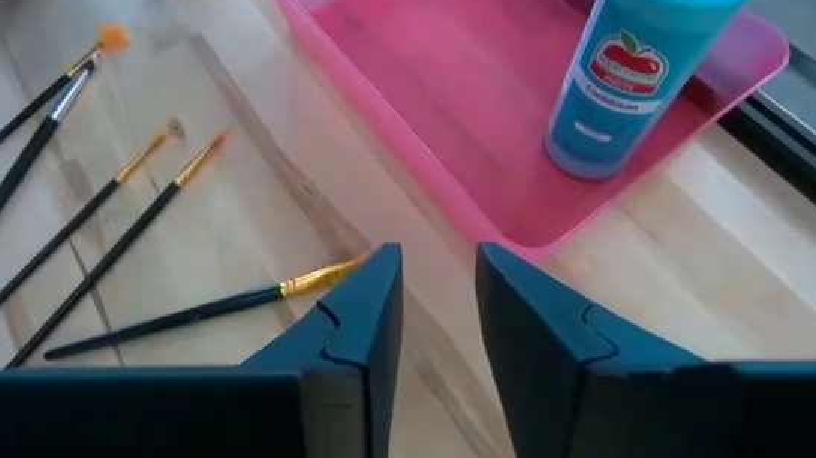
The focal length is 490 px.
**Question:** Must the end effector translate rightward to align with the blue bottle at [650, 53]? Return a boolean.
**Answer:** True

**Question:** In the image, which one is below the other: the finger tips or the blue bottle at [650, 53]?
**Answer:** The finger tips.

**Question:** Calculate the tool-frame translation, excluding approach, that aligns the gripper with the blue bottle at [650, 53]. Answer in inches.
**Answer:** Right by 3.4 inches, up by 1.5 inches.

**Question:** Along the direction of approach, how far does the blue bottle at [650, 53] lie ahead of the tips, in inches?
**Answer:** About 3.9 inches.

